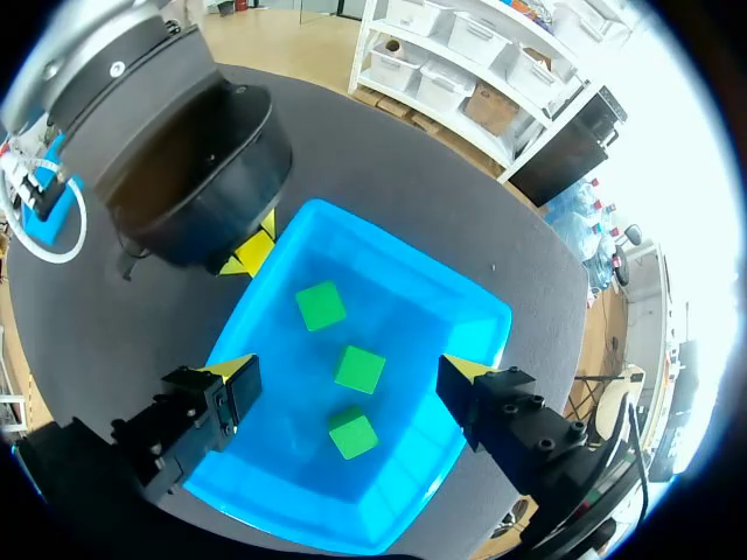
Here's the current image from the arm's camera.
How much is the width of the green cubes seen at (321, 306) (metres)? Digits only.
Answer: 0.029
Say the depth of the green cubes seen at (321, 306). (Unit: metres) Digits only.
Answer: 0.172
